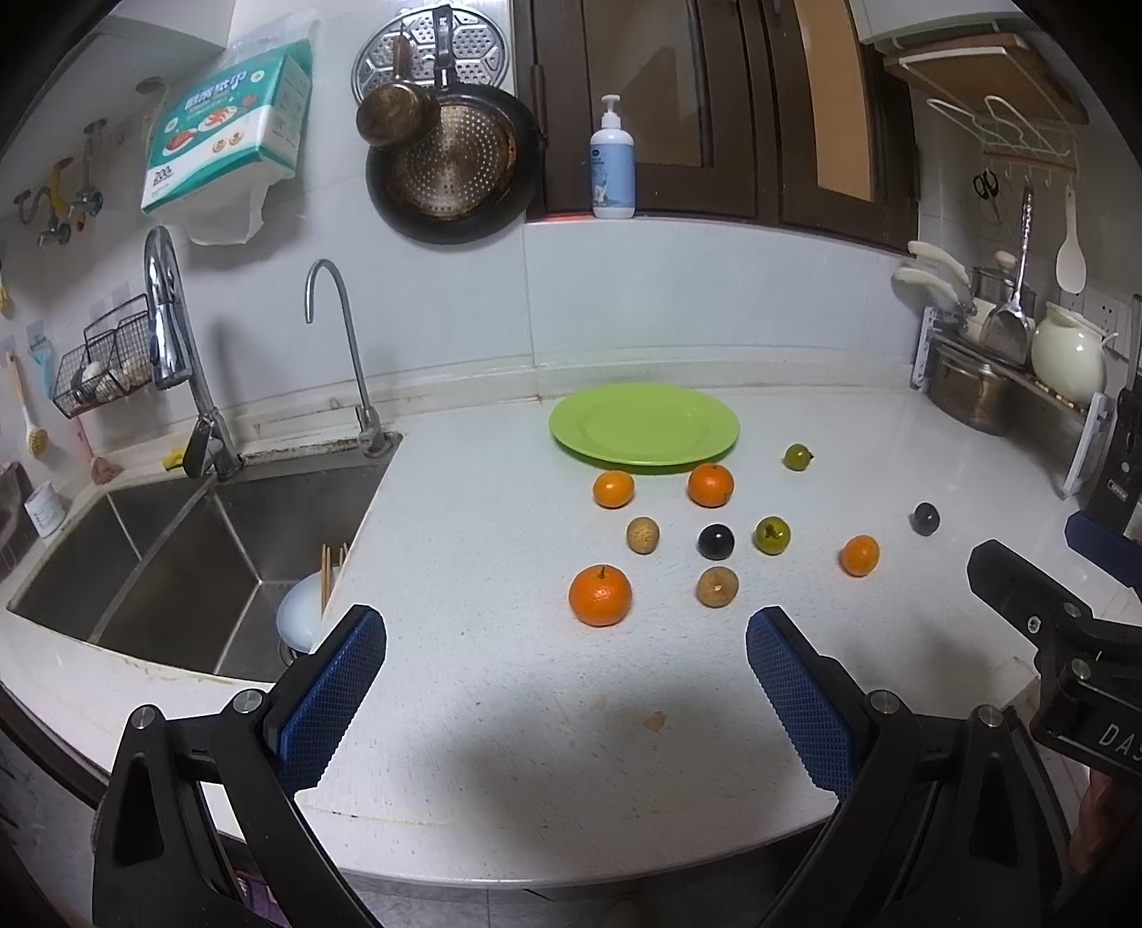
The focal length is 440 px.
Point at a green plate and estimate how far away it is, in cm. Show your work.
Location: (616, 423)
Edges: (549, 425), (739, 425)
Size in the image = 739 - 549 = 190 px
Physical size ≈ 21.8 cm
Distance = focal length · physical size / size in the image = 440 · 21.8 / 190 = 50.5 cm
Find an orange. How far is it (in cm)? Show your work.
Location: (600, 591)
Edges: (568, 595), (632, 595)
Size in the image = 632 - 568 = 64 px
Physical size ≈ 4.0 cm
Distance = focal length · physical size / size in the image = 440 · 4.0 / 64 = 27.5 cm
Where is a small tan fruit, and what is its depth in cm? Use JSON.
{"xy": [644, 530], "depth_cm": 32.3}
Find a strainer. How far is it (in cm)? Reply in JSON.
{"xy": [454, 188], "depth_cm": 42.4}
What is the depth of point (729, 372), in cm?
61.3
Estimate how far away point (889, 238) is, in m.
0.558
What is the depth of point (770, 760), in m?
0.180
